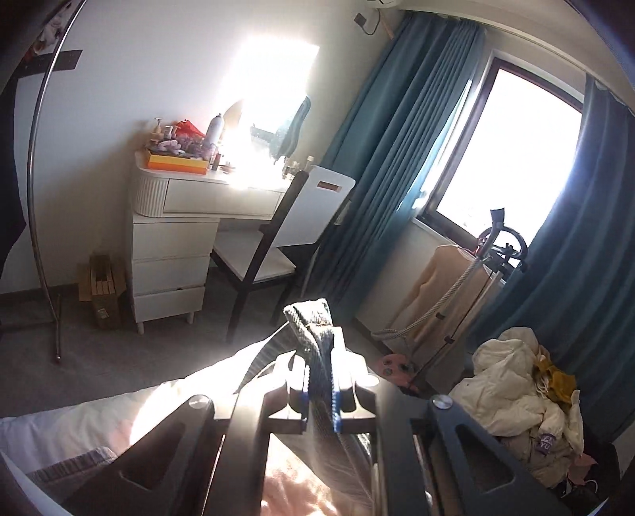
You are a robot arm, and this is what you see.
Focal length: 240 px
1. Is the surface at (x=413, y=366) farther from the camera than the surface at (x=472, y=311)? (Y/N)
Y.
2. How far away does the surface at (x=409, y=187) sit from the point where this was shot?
Around 1190 millimetres.
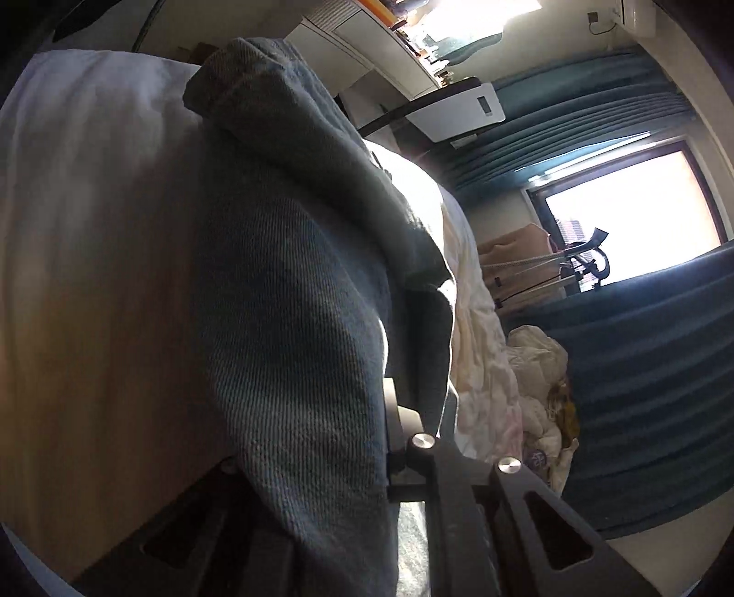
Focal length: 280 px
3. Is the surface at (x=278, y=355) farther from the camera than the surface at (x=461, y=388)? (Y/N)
N.
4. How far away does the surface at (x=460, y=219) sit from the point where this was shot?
Around 480 millimetres.
